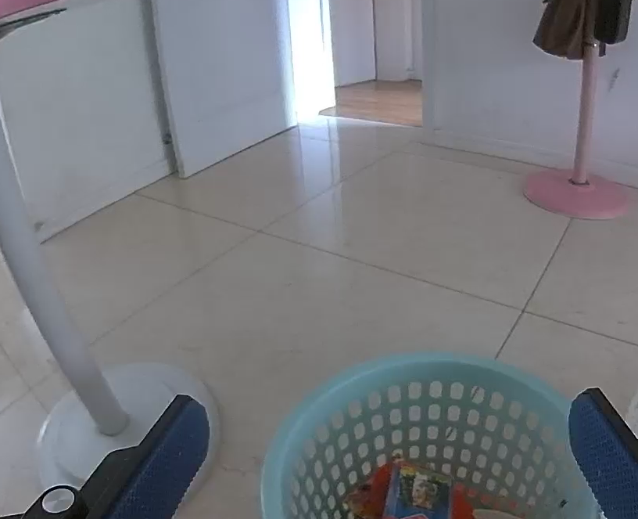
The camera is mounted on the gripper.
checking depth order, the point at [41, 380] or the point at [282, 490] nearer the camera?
The point at [282, 490].
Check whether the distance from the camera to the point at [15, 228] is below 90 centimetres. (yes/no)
Yes.
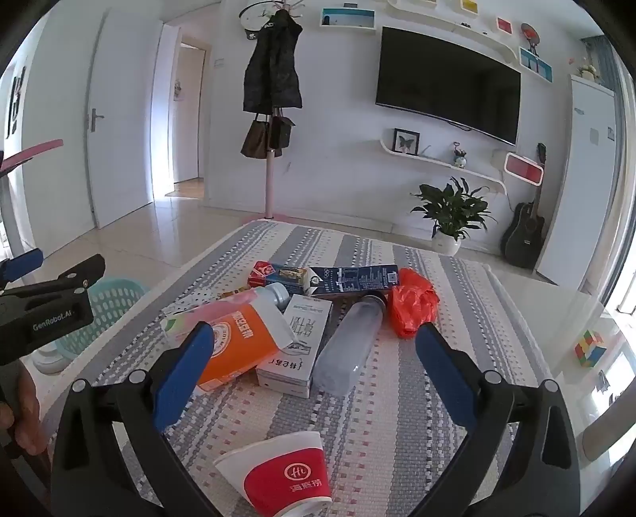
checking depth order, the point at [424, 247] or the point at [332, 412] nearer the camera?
The point at [332, 412].
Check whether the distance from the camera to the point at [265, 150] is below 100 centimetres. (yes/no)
No.
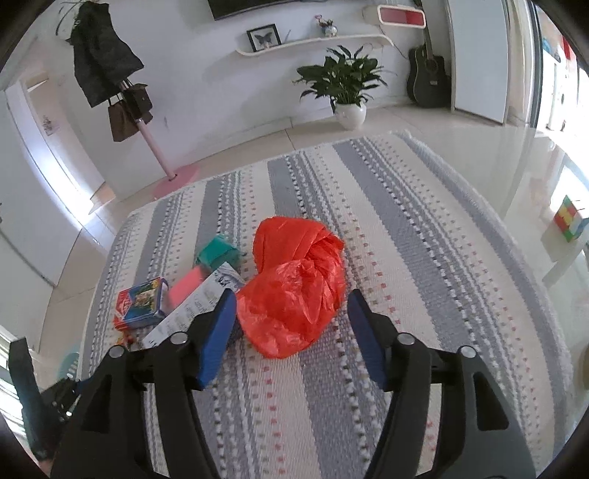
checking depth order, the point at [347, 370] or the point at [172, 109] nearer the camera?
The point at [347, 370].
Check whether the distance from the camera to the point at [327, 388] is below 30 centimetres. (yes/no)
Yes.
